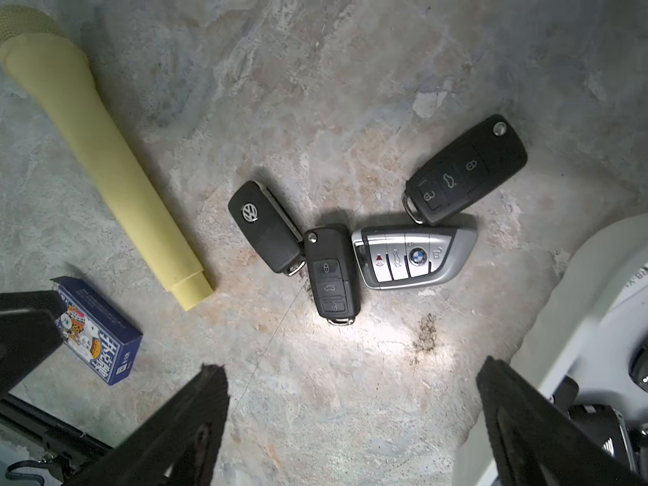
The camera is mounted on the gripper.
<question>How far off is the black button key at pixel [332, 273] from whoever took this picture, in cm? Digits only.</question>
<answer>19.8</answer>
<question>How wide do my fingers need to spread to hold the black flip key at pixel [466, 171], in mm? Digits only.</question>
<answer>34</answer>
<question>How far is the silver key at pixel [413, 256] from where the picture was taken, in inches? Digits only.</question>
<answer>7.2</answer>
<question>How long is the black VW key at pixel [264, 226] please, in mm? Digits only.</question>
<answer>69</answer>
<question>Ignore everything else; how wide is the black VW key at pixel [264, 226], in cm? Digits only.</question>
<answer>3.5</answer>
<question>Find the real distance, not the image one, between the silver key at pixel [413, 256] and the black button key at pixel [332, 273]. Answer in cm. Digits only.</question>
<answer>5.6</answer>
